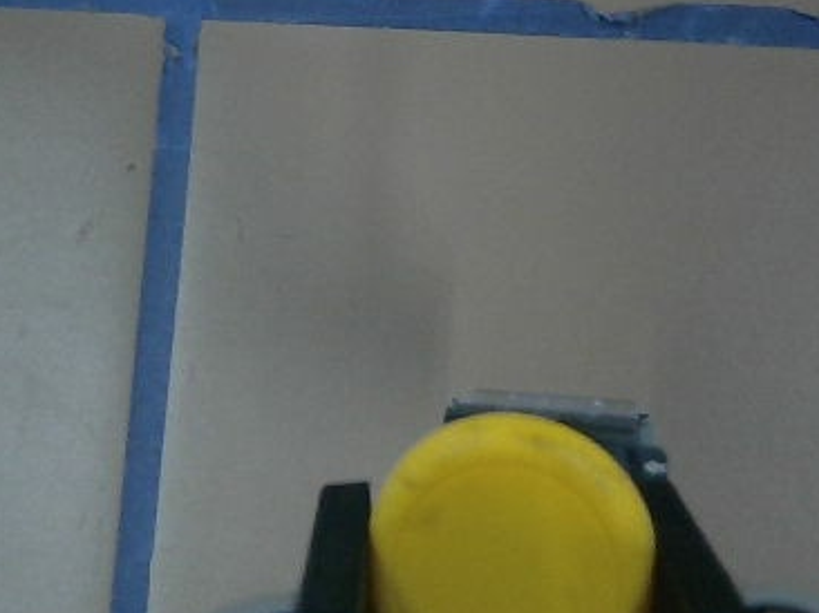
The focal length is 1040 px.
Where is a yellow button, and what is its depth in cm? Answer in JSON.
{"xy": [513, 535], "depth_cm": 13.5}
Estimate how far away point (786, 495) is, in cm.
25.4
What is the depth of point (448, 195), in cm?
26.6
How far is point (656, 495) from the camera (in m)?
0.15
